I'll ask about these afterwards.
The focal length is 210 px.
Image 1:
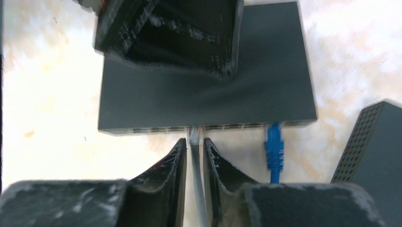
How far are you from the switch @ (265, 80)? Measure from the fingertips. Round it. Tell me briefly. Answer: roughly 7 cm
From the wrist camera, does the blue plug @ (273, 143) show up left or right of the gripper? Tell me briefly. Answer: Right, as far as I can tell.
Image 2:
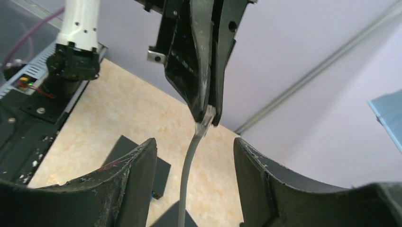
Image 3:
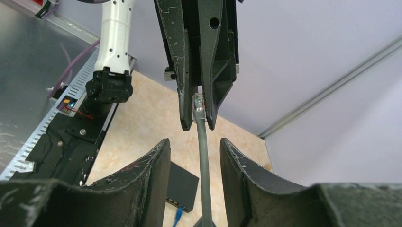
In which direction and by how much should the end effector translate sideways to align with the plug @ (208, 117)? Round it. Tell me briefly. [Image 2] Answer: Looks like 1 cm to the right.
